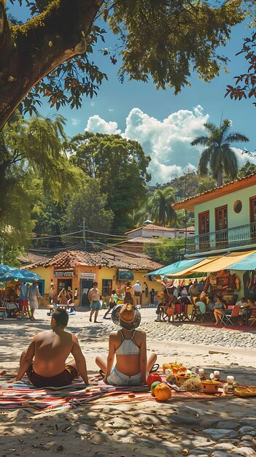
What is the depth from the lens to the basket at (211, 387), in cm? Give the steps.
Opposite edges: (201, 386), (219, 386)
Real size parallel to the image plane: about 21.7 cm
Apparent size = 219 - 201 = 18 px
Focal length: about 470 px
Depth = focal length * real size / apparent size = 470 * 21.7 / 18 = 566.6 cm
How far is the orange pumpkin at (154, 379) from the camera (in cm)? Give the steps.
Opposite edges: (146, 383), (160, 376)
Real size parallel to the image plane: about 18.3 cm
Apparent size = sqrt((160 - 146)^2 + (383 - 376)^2) = 16 px
Depth = focal length * real size / apparent size = 470 * 18.3 / 16 = 537.6 cm
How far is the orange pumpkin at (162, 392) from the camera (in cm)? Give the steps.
Opposite edges: (162, 382), (162, 401)
Real size parallel to the image plane: about 20.5 cm
Apparent size = 401 - 382 = 19 px
Depth = focal length * real size / apparent size = 470 * 20.5 / 19 = 507.1 cm
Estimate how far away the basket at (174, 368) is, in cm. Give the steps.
Opposite edges: (162, 369), (186, 368)
Real size parallel to the image plane: about 33.5 cm
Apparent size = sqrt((186 - 162)^2 + (369 - 368)^2) = 24 px
Depth = focal length * real size / apparent size = 470 * 33.5 / 24 = 656.0 cm
